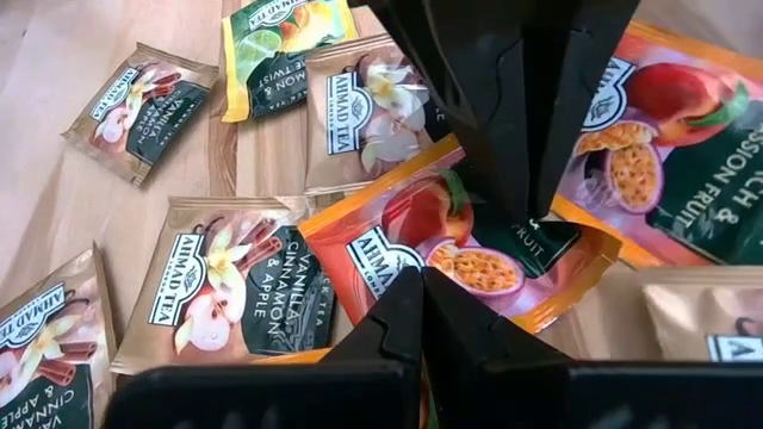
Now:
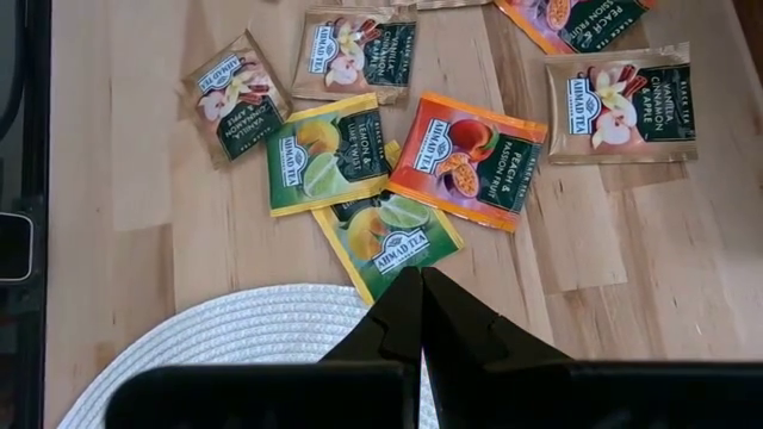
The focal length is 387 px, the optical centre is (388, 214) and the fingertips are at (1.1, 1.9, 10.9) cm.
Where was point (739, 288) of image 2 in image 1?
out of view
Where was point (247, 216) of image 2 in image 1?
out of view
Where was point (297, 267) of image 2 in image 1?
out of view
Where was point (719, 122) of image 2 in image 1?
out of view
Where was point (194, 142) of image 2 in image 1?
out of view
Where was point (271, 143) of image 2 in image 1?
out of view
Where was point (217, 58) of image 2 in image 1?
[39, 288]
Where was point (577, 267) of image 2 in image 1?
out of view
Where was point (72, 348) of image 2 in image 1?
out of view
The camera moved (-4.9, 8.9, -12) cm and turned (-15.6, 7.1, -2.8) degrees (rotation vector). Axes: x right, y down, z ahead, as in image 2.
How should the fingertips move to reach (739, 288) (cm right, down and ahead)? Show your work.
Same point in image 1: out of view, so can't triangulate
Estimated depth ≈ 19.4 cm
Right of the camera ≈ 17.9 cm
Down from the camera ≈ 3.8 cm
From the fingertips = (right, down, depth) - fingertips = (17.9, 3.8, 19.4) - (1.1, 1.9, 10.9) = (16.8, 1.9, 8.5) cm
Would the fingertips close on that exact spot? no
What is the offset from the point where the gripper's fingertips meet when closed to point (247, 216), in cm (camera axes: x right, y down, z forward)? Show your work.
Same point in image 1: out of view, so can't triangulate
Estimated depth ≈ 24.2 cm
Right of the camera = (x - centre x) · depth / focal length = (247 - 388) · 24.2 / 387 = -8.8 cm
Down from the camera = (y - centre y) · depth / focal length = (216 - 214) · 24.2 / 387 = 0.1 cm
From the fingertips = (right, down, depth) - fingertips = (-8.8, 0.1, 24.2) - (1.1, 1.9, 10.9) = (-9.9, -1.8, 13.3) cm
Would the fingertips close on that exact spot? no
